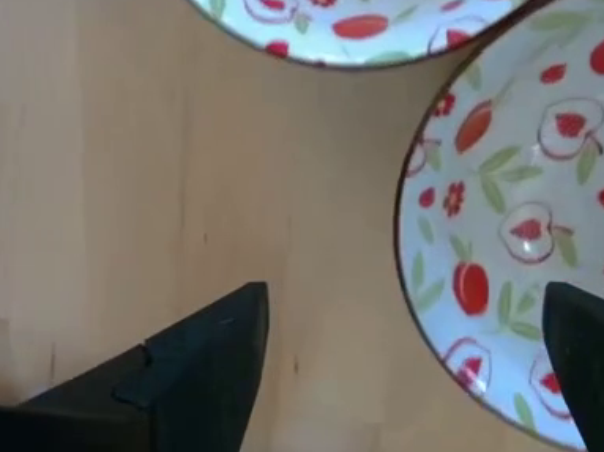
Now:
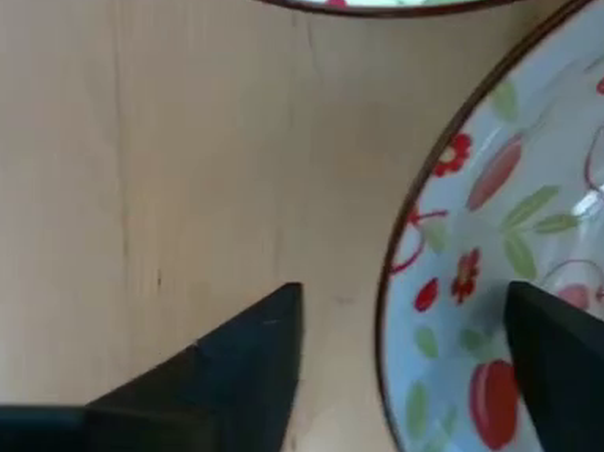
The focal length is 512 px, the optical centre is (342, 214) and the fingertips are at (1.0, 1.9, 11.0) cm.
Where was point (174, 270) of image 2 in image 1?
[215, 233]
